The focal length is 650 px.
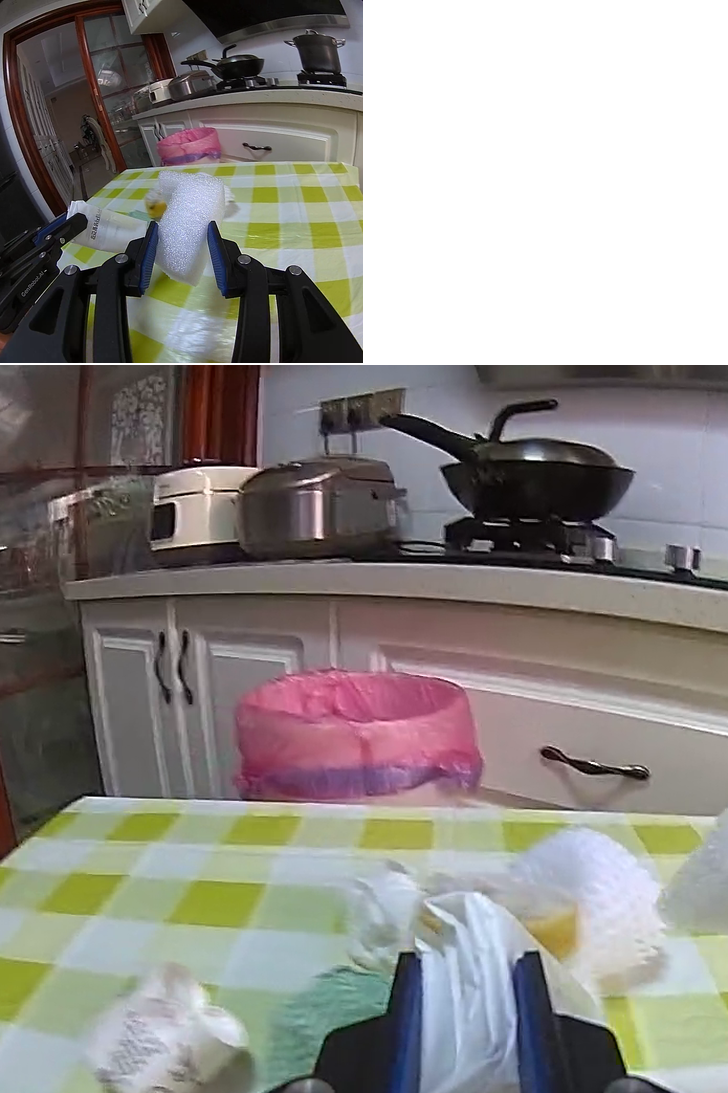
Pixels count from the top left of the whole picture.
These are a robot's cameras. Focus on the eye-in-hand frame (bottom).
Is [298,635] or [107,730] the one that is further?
[107,730]

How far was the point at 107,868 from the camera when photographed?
477 mm

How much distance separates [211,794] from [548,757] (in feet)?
2.23

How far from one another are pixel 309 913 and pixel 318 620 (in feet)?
1.84

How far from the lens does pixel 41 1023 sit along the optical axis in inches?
11.96

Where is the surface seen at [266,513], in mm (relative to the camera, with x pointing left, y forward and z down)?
(199, 1211, -420)

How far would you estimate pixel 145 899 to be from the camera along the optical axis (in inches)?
16.97

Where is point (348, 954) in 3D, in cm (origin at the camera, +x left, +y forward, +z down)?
(1.1, 36.2, 13.0)

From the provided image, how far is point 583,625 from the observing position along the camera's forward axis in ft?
2.15

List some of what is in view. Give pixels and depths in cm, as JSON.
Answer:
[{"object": "crumpled cup", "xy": [165, 1047], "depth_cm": 23.6}, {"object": "pink-lined bin", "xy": [355, 735], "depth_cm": 57.8}, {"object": "white wrapper", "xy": [467, 1018], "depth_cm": 11.9}]

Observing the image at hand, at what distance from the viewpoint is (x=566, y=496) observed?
2.850 ft

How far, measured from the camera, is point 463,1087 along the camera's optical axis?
110 mm

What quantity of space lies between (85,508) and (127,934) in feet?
4.65

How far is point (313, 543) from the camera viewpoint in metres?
1.21

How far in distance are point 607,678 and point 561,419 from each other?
0.78 meters

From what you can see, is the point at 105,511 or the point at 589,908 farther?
the point at 105,511

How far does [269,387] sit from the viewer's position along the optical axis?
5.306 feet

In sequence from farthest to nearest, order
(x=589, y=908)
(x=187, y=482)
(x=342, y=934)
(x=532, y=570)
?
(x=187, y=482), (x=532, y=570), (x=342, y=934), (x=589, y=908)
